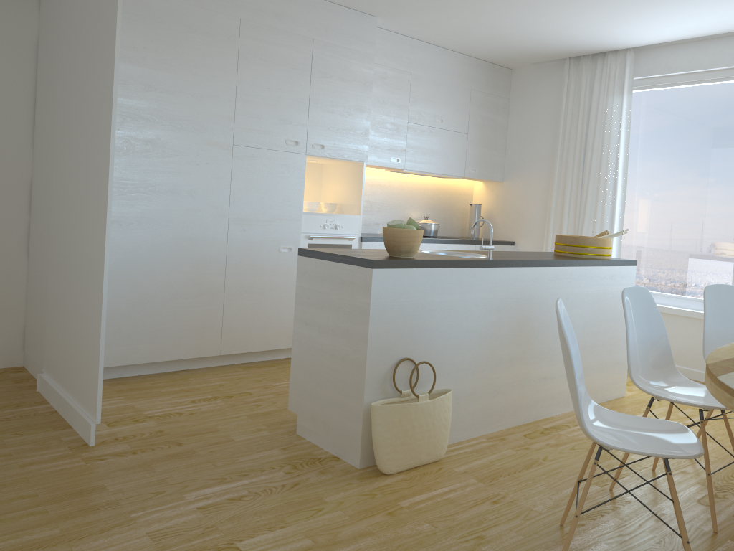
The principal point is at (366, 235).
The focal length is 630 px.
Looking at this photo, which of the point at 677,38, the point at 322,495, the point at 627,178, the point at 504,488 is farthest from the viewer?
the point at 627,178

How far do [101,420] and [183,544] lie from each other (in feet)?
4.37

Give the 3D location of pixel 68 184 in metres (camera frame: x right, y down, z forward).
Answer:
(-1.59, -0.27, 3.37)

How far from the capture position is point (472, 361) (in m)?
3.33

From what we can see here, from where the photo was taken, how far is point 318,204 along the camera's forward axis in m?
5.15

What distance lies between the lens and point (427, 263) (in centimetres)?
305

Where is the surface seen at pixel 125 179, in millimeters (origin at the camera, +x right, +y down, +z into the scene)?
(-1479, -340, 3878)

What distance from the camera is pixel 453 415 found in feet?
10.7

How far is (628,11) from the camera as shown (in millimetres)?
4524

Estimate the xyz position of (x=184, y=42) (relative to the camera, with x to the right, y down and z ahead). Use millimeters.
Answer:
(-1165, -1230, 4051)

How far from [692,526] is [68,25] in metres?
3.83

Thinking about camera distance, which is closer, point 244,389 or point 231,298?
point 244,389

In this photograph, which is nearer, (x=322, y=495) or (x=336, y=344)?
(x=322, y=495)

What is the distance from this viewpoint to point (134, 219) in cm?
393

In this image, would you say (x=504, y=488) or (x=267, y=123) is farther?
(x=267, y=123)

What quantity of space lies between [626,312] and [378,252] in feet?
4.10

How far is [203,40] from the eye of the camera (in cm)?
413

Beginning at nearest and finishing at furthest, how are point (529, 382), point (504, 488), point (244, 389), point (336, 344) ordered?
point (504, 488) < point (336, 344) < point (529, 382) < point (244, 389)

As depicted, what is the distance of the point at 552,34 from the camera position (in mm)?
5184

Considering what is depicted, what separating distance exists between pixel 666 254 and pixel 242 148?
359 cm

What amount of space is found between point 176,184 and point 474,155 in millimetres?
3162

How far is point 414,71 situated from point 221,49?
1.99m

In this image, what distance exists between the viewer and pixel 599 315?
4.11 metres
